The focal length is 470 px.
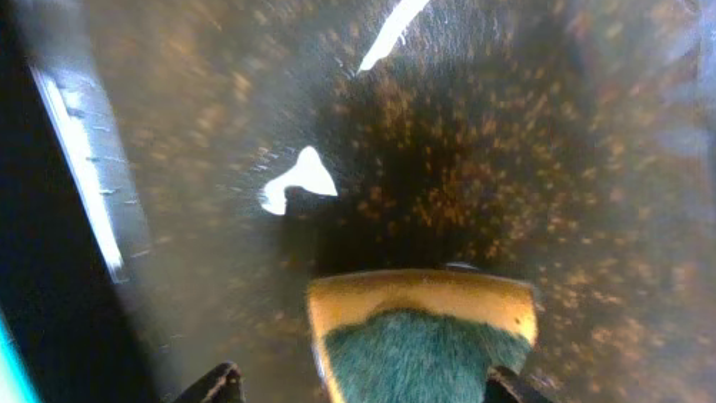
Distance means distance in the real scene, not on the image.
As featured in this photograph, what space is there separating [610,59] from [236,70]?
9.4cm

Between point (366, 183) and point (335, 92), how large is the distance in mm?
25

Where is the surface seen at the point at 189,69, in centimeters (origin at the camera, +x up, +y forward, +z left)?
(3.4, 12.1, 4.4)

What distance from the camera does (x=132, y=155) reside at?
0.126m

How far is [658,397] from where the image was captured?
129 mm

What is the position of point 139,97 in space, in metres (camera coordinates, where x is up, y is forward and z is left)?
(0.027, 0.123, 0.058)

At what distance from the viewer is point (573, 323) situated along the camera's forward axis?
12.7 centimetres

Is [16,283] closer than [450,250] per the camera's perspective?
Yes

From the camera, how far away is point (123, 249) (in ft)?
0.424

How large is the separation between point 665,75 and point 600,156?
0.024 meters

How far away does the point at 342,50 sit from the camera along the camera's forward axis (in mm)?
118

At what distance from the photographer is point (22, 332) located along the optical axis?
0.323 ft

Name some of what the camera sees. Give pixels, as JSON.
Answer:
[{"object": "yellow-and-green sponge", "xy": [423, 350]}]

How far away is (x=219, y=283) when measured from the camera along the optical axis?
5.17 inches

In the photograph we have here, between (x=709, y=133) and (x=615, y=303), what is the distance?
0.162 feet

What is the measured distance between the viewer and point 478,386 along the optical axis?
10.8 cm
